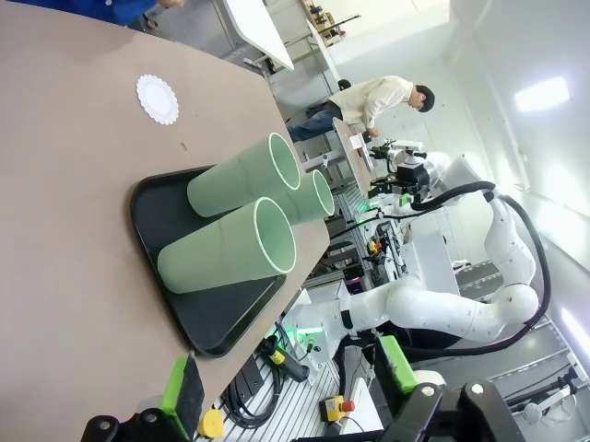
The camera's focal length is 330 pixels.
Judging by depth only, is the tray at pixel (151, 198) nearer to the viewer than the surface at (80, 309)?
no
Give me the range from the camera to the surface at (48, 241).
I'd estimate 10.1 inches.
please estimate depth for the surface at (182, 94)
Roughly 20.1 inches from the viewpoint.
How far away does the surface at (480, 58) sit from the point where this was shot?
129.7 inches or so.
